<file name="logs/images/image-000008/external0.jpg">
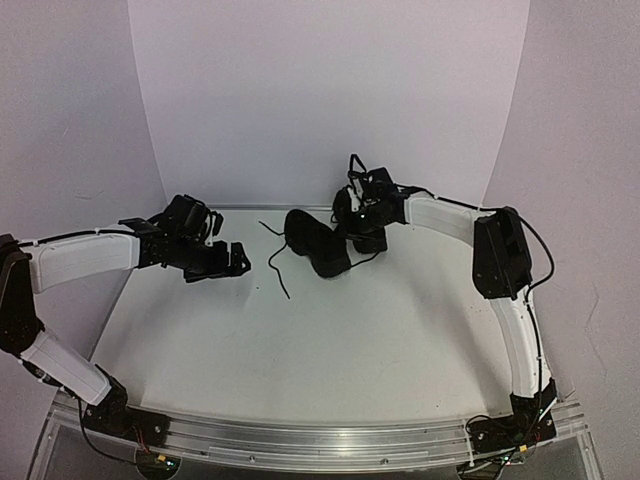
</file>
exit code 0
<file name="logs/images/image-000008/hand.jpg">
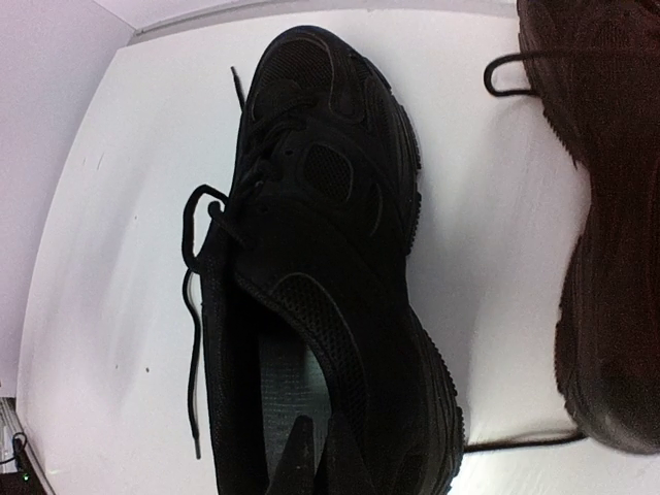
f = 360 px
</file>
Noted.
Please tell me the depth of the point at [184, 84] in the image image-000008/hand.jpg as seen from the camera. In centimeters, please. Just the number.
33.4
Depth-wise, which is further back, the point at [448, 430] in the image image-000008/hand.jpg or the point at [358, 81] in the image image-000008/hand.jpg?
point at [358, 81] in the image image-000008/hand.jpg
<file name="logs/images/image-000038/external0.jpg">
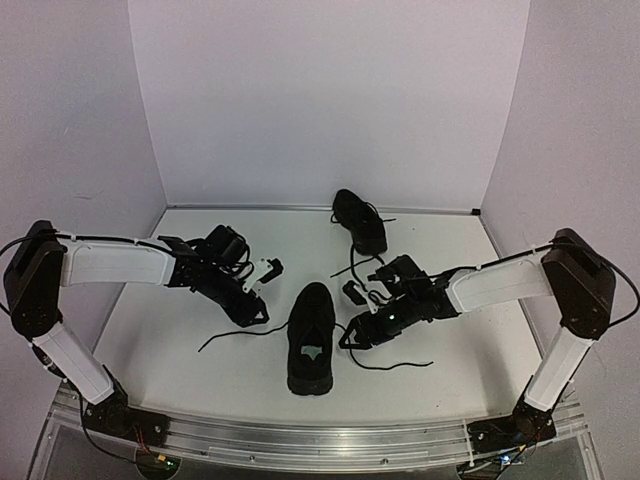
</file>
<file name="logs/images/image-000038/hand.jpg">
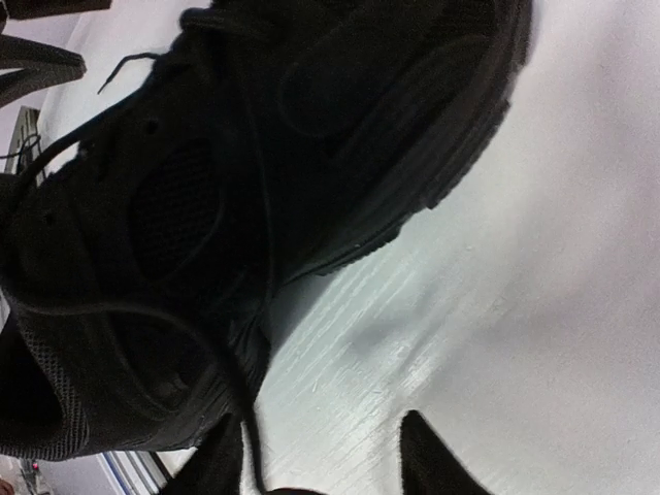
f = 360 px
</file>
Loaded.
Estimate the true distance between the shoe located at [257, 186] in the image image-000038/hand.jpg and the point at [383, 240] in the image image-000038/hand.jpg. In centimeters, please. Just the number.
6.5
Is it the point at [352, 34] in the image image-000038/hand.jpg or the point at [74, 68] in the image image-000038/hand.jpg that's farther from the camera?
point at [74, 68] in the image image-000038/hand.jpg
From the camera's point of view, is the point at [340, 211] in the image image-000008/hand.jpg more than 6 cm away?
Yes.
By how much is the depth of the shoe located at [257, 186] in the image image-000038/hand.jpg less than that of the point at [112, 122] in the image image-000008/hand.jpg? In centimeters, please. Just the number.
33.2
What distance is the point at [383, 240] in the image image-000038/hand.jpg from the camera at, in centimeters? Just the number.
12.4
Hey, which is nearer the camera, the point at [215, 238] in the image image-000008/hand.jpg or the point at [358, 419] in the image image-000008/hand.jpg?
point at [358, 419] in the image image-000008/hand.jpg
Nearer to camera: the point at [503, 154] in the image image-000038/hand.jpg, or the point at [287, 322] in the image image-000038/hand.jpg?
point at [503, 154] in the image image-000038/hand.jpg
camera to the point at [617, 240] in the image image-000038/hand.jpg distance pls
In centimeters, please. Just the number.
8.4
